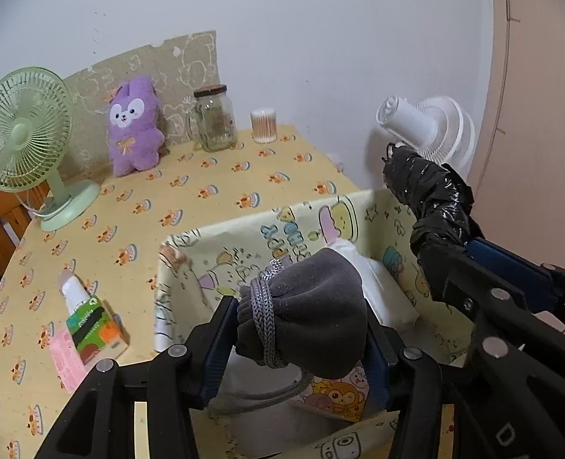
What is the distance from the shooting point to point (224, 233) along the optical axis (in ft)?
0.563

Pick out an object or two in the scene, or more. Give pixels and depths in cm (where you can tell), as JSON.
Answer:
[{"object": "green fan", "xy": [24, 140]}, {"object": "yellow table", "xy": [206, 190], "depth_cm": 40.7}, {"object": "grey pouch", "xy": [311, 320], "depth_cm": 9.3}, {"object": "open cartoon-print box", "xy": [248, 236], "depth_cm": 17.8}, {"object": "purple plush toy", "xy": [133, 125], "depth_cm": 44.9}]

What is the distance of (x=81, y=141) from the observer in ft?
1.613

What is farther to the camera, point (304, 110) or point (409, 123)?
point (304, 110)

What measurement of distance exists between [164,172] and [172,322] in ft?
1.421

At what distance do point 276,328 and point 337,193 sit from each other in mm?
309

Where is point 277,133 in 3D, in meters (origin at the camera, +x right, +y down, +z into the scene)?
(-0.013, -0.232, 0.596)

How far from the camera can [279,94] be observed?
60.8cm

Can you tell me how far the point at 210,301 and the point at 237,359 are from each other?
5.4 centimetres

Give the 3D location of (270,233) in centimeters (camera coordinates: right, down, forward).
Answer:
(-0.9, 0.3, 18.2)

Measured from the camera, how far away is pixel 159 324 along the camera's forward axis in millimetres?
115

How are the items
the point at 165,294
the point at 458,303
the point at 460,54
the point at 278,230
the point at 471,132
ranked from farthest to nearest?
the point at 460,54 → the point at 471,132 → the point at 278,230 → the point at 165,294 → the point at 458,303

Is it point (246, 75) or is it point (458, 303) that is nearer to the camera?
point (458, 303)

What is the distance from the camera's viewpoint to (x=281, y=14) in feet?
1.541

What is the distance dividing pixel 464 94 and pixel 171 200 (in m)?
1.082

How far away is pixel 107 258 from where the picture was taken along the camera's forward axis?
297 millimetres

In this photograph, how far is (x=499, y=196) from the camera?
0.807 m

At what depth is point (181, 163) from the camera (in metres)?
0.505
